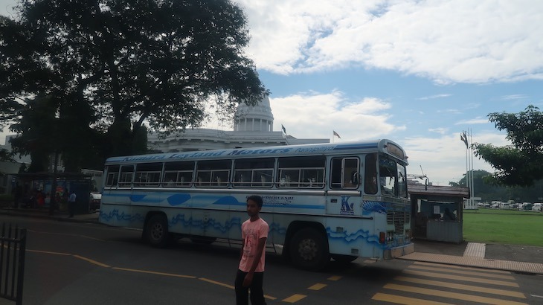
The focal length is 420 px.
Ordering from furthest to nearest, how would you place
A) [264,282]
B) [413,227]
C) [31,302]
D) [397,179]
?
1. [413,227]
2. [397,179]
3. [264,282]
4. [31,302]

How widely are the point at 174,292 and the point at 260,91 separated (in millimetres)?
19999

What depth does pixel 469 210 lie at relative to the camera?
69688 mm

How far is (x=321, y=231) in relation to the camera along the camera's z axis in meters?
9.91

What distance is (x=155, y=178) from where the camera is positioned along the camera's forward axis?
13.9 m

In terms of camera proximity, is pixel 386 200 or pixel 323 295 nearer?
pixel 323 295

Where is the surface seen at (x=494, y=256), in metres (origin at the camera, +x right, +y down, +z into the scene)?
(7.70, 3.59, 14.52)

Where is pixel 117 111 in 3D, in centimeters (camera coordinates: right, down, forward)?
(-896, -241, 2448)

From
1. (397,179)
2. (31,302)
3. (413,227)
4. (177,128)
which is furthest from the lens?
(177,128)

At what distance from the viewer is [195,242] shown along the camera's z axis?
50.2 ft

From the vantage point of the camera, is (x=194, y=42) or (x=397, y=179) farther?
(x=194, y=42)

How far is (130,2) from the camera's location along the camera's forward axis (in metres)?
21.8

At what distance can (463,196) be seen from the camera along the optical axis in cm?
1705

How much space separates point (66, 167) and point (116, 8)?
17.2 meters

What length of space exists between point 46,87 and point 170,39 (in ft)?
23.6

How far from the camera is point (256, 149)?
11500 mm

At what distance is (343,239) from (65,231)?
12.8m

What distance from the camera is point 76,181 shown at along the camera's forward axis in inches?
1042

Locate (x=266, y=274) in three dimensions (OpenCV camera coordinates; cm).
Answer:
(-11, 273, 936)

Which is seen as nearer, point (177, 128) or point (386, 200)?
point (386, 200)

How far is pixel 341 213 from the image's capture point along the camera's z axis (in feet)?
31.2

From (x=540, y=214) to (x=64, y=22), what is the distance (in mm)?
63557

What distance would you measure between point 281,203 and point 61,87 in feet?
59.0
